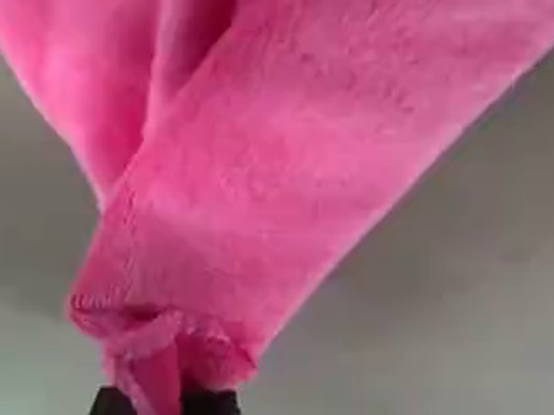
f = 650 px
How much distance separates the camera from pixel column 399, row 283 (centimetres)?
About 18.8 cm.
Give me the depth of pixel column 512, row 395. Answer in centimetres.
About 20.7 cm.
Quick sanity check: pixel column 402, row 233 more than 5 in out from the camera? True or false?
True.
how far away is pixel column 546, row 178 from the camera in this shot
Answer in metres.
About 0.164 m.
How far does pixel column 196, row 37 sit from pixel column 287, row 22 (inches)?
About 1.0 in.
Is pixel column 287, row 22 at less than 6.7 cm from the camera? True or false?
False.
